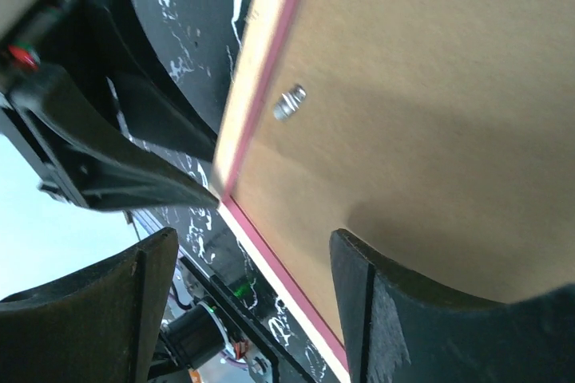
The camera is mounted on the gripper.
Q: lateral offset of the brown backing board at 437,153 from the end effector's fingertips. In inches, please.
right by 2.5
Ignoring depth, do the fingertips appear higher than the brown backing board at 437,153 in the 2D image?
no
